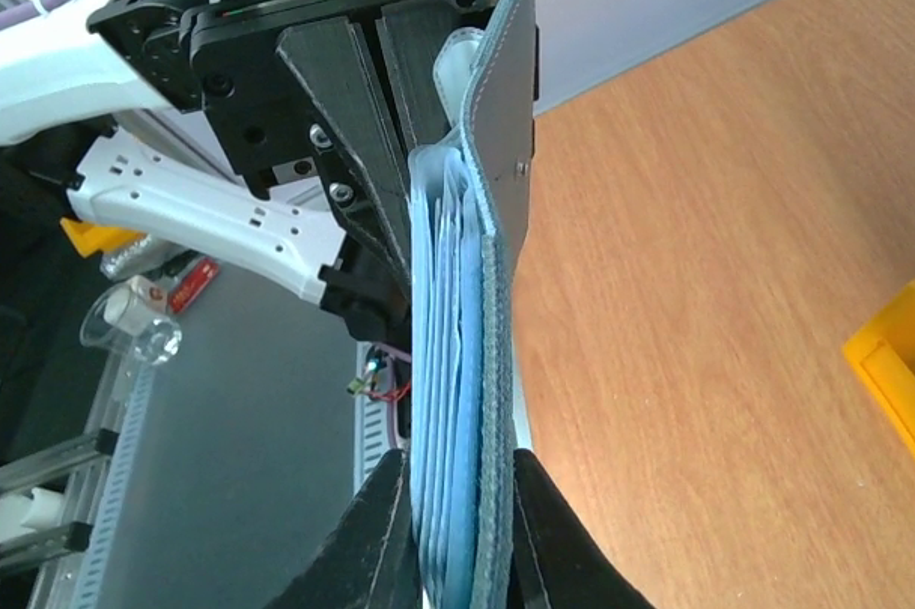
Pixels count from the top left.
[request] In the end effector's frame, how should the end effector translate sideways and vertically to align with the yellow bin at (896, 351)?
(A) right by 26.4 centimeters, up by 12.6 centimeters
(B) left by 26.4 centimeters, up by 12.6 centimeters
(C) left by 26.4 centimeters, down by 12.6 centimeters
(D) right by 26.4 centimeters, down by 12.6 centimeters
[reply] D
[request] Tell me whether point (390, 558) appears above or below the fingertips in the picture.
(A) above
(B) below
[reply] B
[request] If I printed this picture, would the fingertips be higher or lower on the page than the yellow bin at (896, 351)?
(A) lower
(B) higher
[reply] A
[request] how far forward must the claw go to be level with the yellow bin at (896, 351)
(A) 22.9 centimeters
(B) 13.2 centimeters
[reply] A
